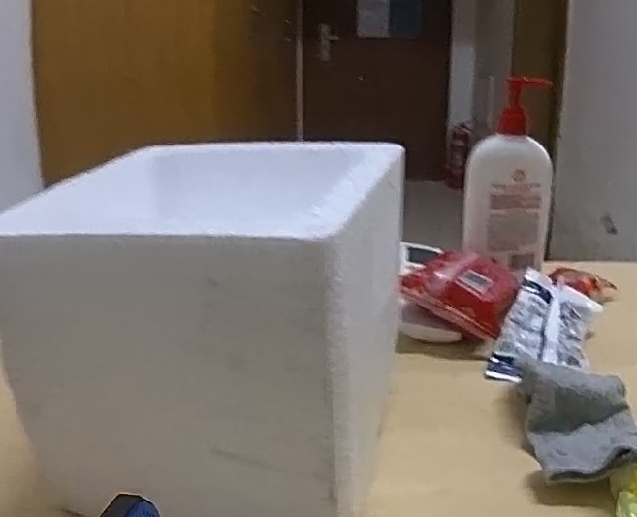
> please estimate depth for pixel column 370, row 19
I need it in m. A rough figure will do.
3.89 m.
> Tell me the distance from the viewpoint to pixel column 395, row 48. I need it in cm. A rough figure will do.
395 cm.
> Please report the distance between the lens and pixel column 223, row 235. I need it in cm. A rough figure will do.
20 cm.
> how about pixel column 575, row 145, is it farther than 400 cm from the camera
No.
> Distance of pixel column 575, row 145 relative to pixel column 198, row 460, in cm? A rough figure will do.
225 cm.
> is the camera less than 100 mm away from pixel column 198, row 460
No.
